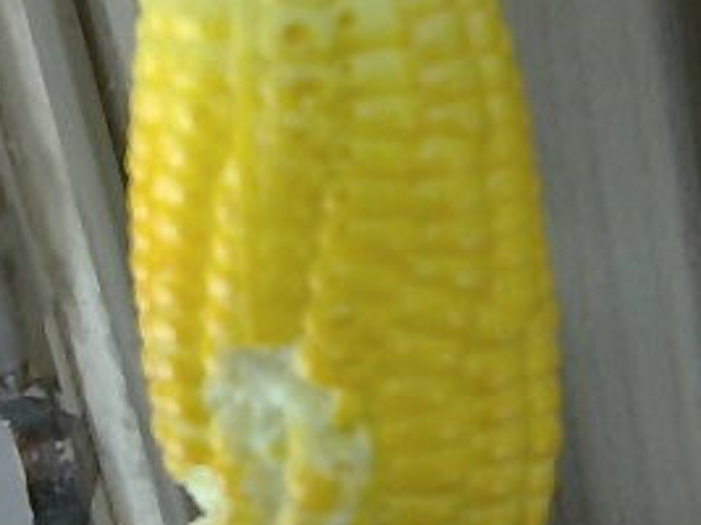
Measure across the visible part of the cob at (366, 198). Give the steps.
Actual size ≈ 4.2 cm
Opposite edges: (129, 205), (541, 194)
Size in the image = √((541 - 129)² + (205 - 194)²) = 412 px
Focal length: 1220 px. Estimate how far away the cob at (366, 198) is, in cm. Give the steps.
Depth = focal length · actual size / size in the image = 1220 · 4.2 / 412 = 12.4 cm
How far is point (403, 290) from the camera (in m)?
0.12
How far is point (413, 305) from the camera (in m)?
0.12
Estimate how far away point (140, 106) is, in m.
0.12
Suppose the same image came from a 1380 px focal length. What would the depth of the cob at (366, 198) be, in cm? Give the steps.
Depth = focal length · actual size / size in the image = 1380 · 4.2 / 412 = 14.1 cm
